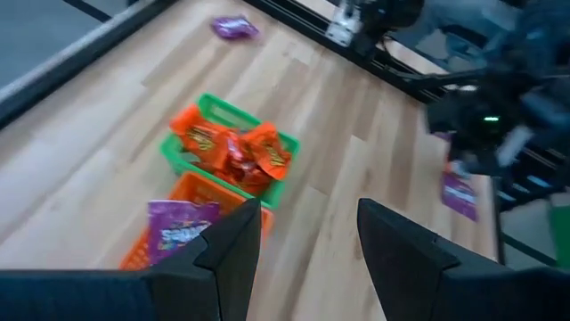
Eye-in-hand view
Q: I need the length of the orange-red candy packet at x=260, y=138. Give it in centimeters. Round it.
A: 8 cm
Q: what is distance between the orange-red candy packet at x=260, y=138 and the purple candy packet at x=232, y=27
Give it in centimeters. Round it.
A: 30 cm
